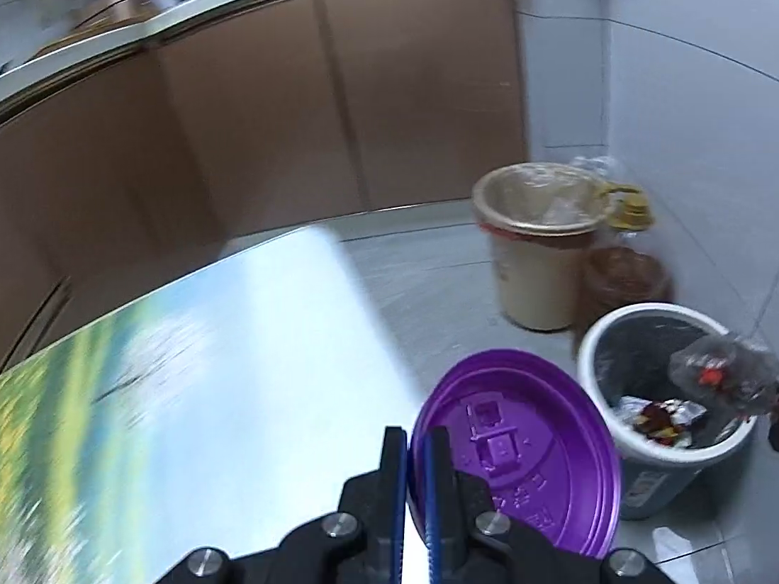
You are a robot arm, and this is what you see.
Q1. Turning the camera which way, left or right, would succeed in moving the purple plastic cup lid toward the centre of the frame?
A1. right

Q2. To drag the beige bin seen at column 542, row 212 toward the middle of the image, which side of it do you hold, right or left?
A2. left

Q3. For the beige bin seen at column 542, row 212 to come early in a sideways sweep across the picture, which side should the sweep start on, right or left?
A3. right

